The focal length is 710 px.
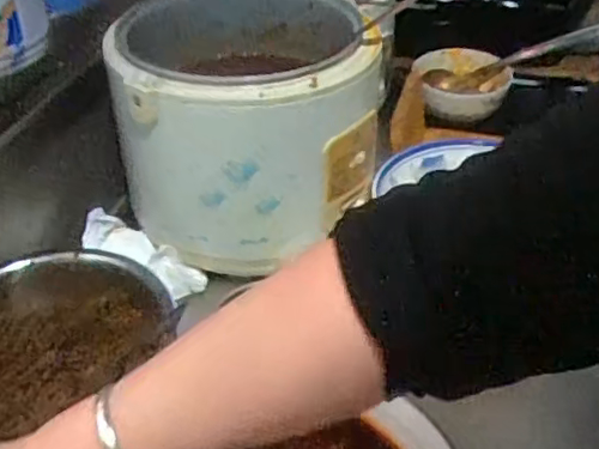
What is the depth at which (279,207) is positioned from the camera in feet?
2.172

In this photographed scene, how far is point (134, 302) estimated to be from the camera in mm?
643

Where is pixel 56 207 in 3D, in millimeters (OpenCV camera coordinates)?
(-241, -17, 706)

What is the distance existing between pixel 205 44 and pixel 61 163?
222 millimetres

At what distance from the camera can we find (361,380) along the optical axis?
31.8 cm

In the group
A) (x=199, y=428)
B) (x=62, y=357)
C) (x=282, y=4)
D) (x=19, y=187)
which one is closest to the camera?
(x=199, y=428)

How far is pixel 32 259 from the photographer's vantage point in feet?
2.048

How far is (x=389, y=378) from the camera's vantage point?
1.095 feet

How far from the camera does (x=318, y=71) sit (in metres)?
0.607

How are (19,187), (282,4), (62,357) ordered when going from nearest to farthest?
1. (62,357)
2. (19,187)
3. (282,4)

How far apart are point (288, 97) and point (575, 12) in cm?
66.8

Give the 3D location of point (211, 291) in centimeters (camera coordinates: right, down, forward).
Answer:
(-9.0, 6.9, 73.2)

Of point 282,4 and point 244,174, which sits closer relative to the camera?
point 244,174

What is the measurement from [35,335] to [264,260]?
0.717 ft

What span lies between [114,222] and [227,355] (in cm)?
45.8

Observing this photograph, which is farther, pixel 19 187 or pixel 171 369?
pixel 19 187

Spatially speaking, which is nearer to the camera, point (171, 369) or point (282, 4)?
point (171, 369)

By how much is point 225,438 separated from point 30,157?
1.434 ft

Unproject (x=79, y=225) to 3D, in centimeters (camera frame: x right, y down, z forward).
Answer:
(-22.5, 0.1, 72.7)

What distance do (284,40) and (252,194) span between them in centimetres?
24.4

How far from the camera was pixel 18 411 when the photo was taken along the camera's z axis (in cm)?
58.2

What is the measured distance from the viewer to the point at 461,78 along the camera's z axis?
0.965 metres

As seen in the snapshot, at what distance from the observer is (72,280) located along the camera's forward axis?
0.632 m
